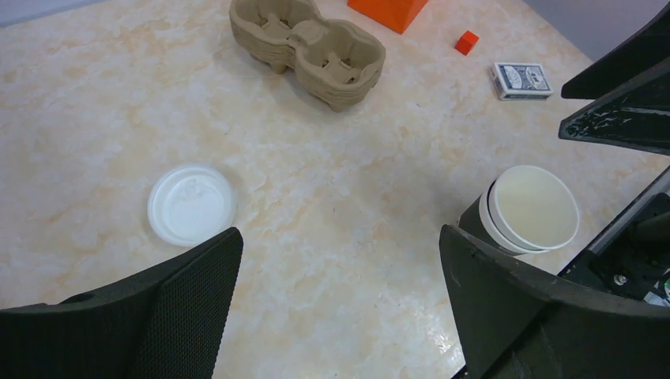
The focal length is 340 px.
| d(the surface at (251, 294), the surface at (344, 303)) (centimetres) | 10 |
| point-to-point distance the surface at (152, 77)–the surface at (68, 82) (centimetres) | 11 |
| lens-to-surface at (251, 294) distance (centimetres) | 38 |
